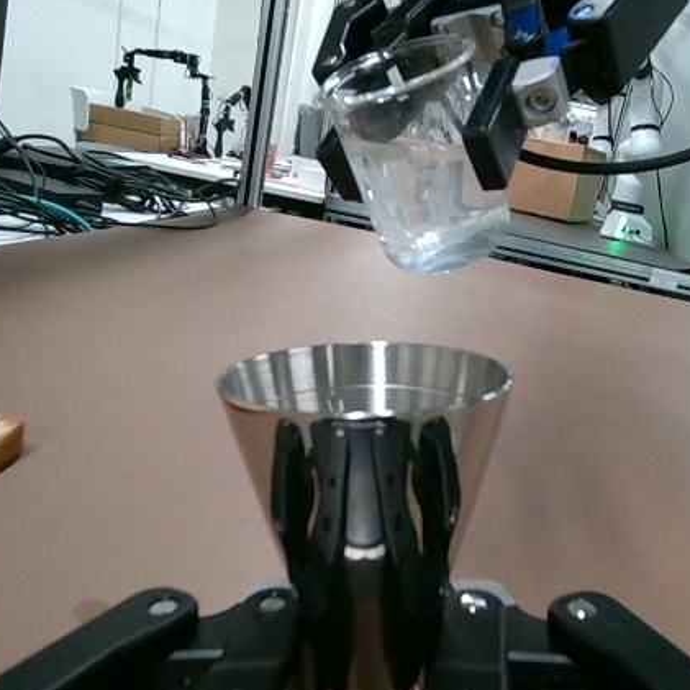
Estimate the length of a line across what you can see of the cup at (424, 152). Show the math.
Actual size: about 8.5 cm
Edge pixels: (388, 48), (463, 263)
Apparent size = sqrt((463 - 388)^2 + (263 - 48)^2) = 228 px
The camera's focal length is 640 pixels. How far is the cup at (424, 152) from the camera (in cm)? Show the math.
Distance from the camera = focal length * actual size / apparent size = 640 * 8.5 / 228 = 23.9 cm
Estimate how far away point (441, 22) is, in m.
0.272
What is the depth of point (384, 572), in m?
0.095
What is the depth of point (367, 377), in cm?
14.7
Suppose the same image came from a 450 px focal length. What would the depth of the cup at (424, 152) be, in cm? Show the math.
Distance from the camera = focal length * actual size / apparent size = 450 * 8.5 / 228 = 16.8 cm
